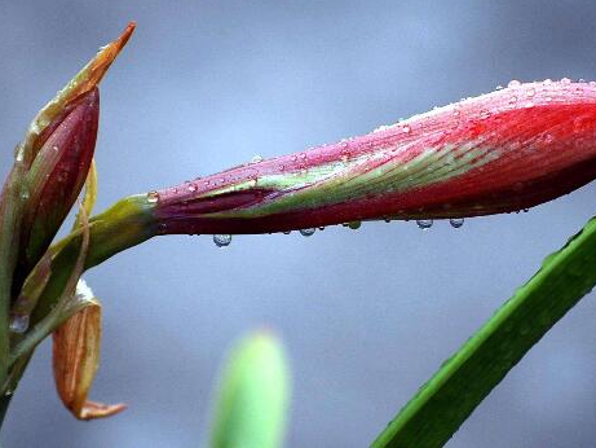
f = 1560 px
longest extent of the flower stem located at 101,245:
0.03 m.
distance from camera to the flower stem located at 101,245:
0.29 m.
